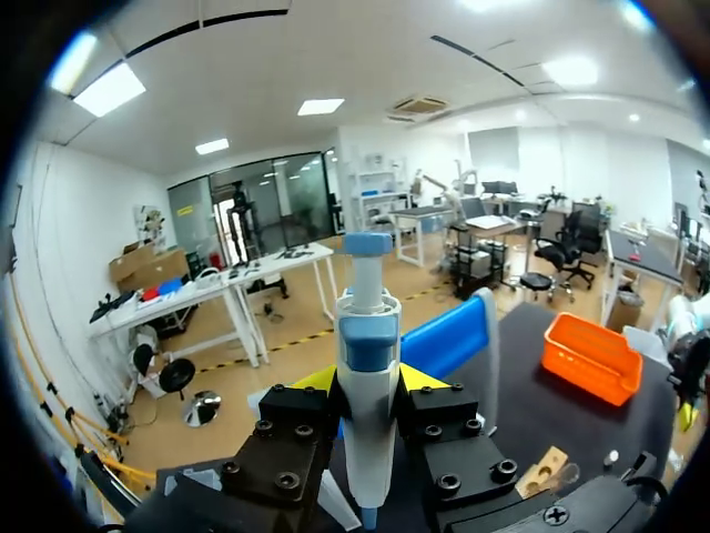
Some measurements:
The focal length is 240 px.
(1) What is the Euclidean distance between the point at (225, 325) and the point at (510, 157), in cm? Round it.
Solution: 629 centimeters.
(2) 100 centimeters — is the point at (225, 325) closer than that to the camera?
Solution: No.
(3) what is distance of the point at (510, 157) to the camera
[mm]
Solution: 4199 millimeters.
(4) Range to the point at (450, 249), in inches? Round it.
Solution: 119 inches.
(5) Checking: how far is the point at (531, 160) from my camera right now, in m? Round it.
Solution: 3.75 meters.
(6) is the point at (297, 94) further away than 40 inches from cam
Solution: Yes.
